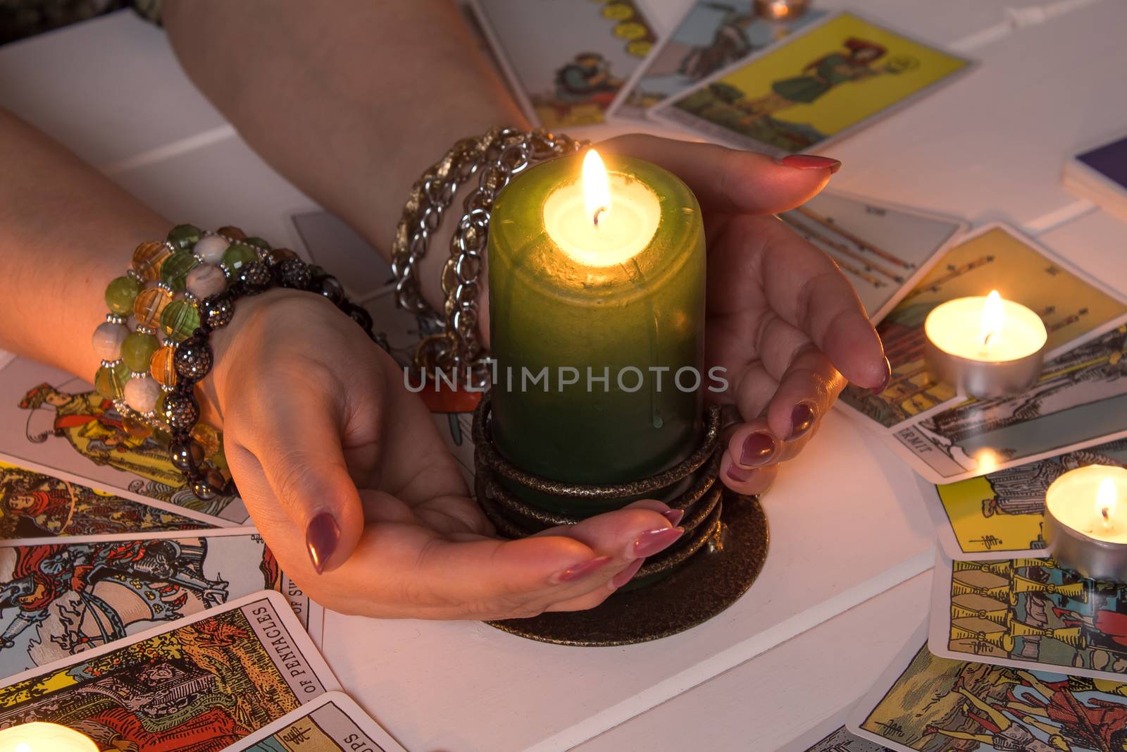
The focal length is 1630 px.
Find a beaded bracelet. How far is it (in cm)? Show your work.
Position in the image: (186, 328)
Endpoints: (144, 423), (245, 233)
Span in the image = √((245 - 144)² + (423 - 233)²) = 215 px
Physical span ≈ 6.5 cm
Depth = focal length · physical span / span in the image = 1630 · 6.5 / 215 = 49.3 cm
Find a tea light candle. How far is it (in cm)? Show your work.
Position in the image: (984, 345)
Endpoints: (925, 336), (1044, 353)
Span in the image = √((1044 - 925)² + (353 - 336)²) = 120 px
Physical span ≈ 3.9 cm
Depth = focal length · physical span / span in the image = 1630 · 3.9 / 120 = 53.0 cm
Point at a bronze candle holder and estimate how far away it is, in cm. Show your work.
Position in the image: (665, 574)
Endpoints: (482, 509), (762, 567)
Span in the image = √((762 - 482)² + (567 - 509)²) = 286 px
Physical span ≈ 8.0 cm
Depth = focal length · physical span / span in the image = 1630 · 8.0 / 286 = 45.6 cm
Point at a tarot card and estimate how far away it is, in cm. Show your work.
Position in the image: (811, 87)
Endpoints: (656, 118), (967, 60)
Span in the image = √((967 - 656)² + (118 - 60)²) = 316 px
Physical span ≈ 12.9 cm
Depth = focal length · physical span / span in the image = 1630 · 12.9 / 316 = 66.5 cm
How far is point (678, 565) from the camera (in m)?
0.465
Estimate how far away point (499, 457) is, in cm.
45.2
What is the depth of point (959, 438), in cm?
50.8
